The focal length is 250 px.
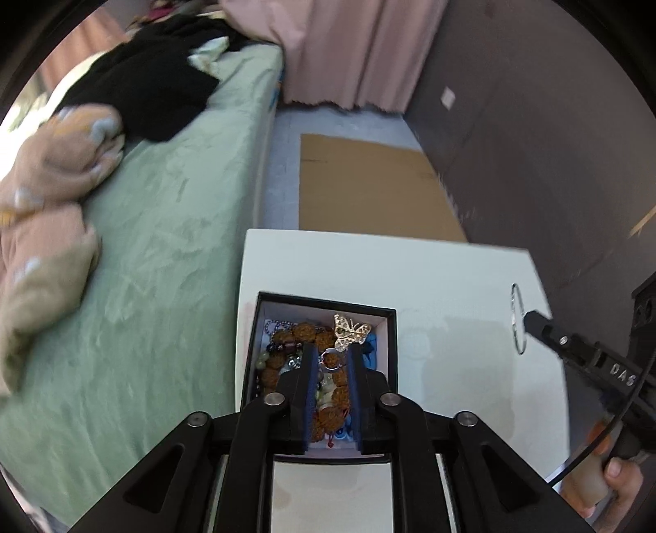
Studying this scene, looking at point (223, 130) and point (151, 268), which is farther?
point (223, 130)

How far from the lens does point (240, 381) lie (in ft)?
0.638

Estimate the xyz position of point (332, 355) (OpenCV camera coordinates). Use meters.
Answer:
(0.002, 0.055, 0.193)

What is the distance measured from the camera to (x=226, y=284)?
0.242m

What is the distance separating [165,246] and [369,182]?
91.4cm

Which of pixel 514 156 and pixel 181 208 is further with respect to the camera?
pixel 514 156

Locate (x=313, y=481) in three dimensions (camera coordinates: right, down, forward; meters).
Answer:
(-0.014, 0.166, 0.166)

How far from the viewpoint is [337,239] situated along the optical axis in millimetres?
277

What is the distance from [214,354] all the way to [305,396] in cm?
15.9

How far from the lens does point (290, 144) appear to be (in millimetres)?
1034

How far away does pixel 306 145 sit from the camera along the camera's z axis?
41.14 inches

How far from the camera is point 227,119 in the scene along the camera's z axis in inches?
14.70

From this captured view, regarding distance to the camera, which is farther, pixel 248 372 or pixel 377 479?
pixel 377 479

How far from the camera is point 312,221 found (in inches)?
33.30

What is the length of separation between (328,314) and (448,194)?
110.2cm

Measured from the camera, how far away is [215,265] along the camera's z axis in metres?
0.243

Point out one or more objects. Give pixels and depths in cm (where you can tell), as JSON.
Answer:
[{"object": "pink blanket", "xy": [45, 204]}, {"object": "green sheet", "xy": [171, 204], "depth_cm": 26.4}, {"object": "white table", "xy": [451, 278], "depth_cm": 28.2}, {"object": "thin silver bangle", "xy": [518, 320]}, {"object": "black box", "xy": [324, 303], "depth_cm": 18.1}]

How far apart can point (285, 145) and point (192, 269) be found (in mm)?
1007
